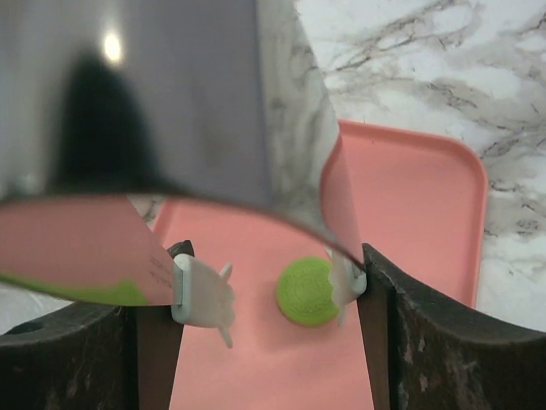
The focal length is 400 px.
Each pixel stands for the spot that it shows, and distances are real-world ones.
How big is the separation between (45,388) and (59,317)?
0.02 m

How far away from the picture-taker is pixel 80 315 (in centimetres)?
8.2

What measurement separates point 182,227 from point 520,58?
29.8cm

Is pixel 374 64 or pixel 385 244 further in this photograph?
pixel 374 64

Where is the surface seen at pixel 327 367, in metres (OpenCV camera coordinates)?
(0.034, 0.100, 0.245)

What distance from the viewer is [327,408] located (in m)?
0.24

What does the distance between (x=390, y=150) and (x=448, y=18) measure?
0.469 feet

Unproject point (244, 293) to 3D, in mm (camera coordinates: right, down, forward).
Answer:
(-19, 60, 271)

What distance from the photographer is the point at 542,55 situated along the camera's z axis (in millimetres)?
306

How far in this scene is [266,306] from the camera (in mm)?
266

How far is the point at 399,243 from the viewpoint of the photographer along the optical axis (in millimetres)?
266

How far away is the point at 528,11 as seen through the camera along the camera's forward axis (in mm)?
324

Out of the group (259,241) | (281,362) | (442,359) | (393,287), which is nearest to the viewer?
(442,359)

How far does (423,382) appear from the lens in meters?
0.07

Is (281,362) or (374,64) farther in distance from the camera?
(374,64)

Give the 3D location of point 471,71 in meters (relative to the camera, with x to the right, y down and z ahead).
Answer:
(0.160, -0.107, 0.311)

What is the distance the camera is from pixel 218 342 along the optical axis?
0.26 m

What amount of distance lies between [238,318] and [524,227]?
0.660 ft

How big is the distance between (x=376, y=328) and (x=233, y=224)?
7.85 inches

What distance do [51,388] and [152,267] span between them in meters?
0.04

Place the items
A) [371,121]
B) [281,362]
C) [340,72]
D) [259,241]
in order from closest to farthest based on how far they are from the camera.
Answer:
[281,362]
[259,241]
[371,121]
[340,72]

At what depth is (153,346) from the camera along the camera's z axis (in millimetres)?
103

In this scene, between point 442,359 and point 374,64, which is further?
point 374,64
